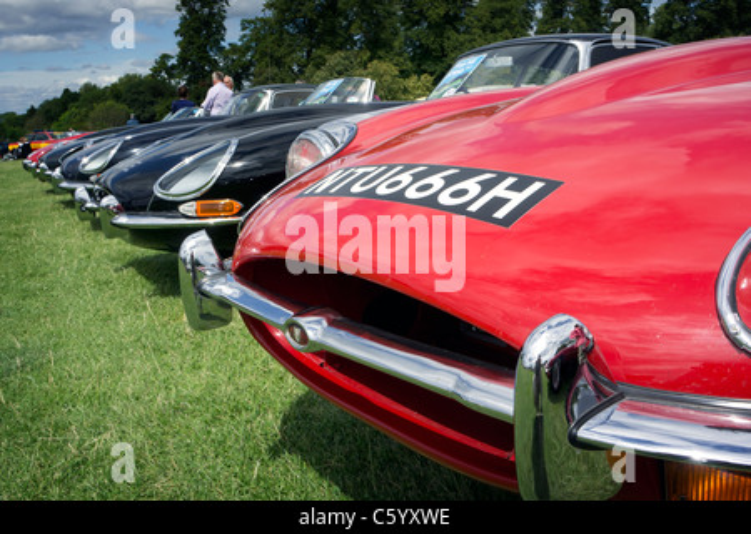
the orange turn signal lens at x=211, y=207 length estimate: 0.22 metres
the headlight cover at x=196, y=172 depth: 3.44 metres
